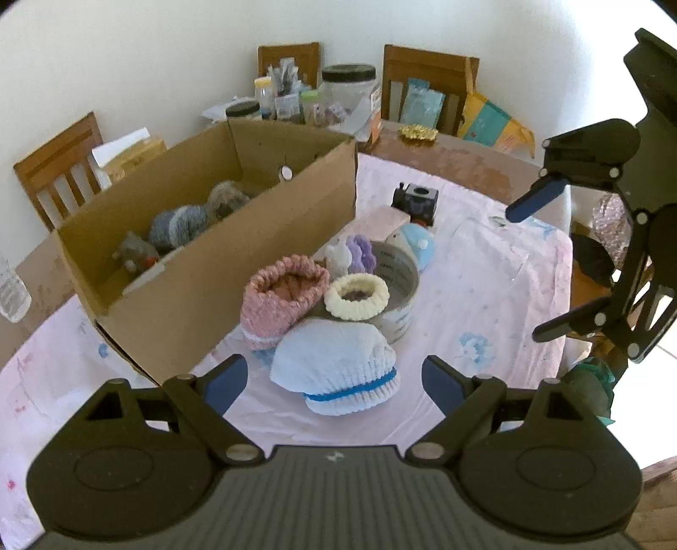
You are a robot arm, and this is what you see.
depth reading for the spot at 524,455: 49 mm
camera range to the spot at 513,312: 265 mm
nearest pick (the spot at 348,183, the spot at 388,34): the spot at 348,183
